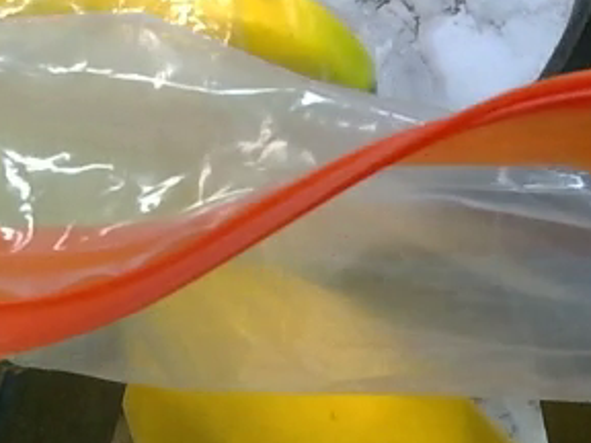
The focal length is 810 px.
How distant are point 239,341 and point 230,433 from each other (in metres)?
0.056

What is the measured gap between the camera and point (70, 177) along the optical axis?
0.336 feet

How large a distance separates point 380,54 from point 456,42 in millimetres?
37

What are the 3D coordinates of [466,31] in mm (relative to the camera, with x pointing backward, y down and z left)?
(-308, -74, -67)

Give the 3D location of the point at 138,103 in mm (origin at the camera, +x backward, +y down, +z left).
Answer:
(-108, -15, 20)

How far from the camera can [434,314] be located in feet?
0.334

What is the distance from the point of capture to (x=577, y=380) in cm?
9.6

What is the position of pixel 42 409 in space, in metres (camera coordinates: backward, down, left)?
(-0.114, 0.026, 0.035)

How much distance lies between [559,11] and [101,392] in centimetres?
27.3

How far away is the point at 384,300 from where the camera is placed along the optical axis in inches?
4.05

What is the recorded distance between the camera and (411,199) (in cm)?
9.9

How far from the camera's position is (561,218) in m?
0.093

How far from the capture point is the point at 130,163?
0.343 feet

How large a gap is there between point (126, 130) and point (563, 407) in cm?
8.1

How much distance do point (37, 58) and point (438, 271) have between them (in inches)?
2.32

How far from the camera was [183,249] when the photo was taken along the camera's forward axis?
0.090 meters

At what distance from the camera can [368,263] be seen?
0.102 metres

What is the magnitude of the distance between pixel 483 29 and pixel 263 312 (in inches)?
9.42
